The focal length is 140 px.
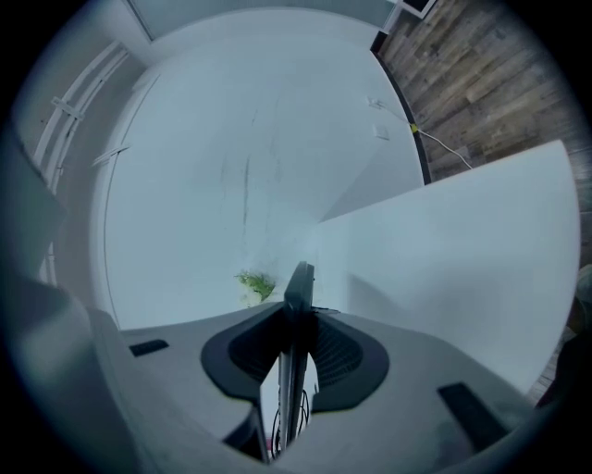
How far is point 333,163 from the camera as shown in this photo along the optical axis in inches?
24.53

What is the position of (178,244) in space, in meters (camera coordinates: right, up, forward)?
(-0.570, -0.048, 0.554)

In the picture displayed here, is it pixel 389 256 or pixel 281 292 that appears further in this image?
pixel 281 292

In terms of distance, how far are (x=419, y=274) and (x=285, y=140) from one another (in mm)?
725

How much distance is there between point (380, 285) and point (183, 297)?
2.674 ft

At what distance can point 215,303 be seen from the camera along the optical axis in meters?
0.566

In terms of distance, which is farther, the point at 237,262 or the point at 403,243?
the point at 237,262

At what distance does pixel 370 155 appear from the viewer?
643mm

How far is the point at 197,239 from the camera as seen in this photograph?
1.851 feet

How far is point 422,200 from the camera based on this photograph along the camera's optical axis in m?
0.121

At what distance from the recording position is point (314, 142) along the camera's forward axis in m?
0.617

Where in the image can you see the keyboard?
(296, 315)

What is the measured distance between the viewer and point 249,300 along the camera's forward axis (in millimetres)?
472

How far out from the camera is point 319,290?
52.4cm

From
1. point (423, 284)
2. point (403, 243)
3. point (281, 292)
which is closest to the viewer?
point (423, 284)

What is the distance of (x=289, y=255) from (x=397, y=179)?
2.371ft

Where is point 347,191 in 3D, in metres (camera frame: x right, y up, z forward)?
(0.240, 0.208, 0.626)

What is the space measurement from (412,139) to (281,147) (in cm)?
89.4
